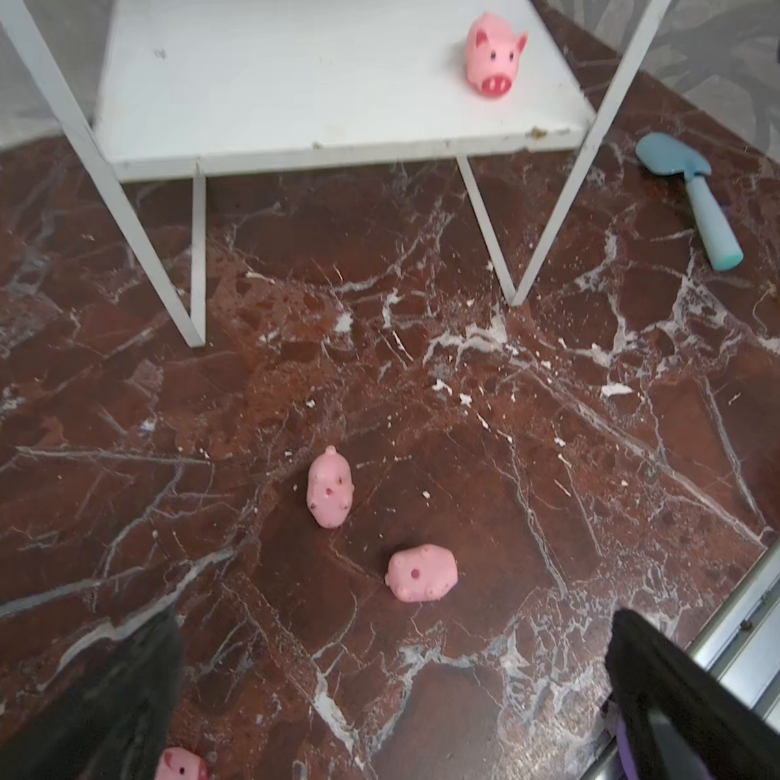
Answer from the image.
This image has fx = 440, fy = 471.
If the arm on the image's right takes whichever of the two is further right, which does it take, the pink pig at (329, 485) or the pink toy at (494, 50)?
the pink toy

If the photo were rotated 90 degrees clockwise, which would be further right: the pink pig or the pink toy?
the pink toy

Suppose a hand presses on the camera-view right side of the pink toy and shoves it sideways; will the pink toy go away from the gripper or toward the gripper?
toward the gripper

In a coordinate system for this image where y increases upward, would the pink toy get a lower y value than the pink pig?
no

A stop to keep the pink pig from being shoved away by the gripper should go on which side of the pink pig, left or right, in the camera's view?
left

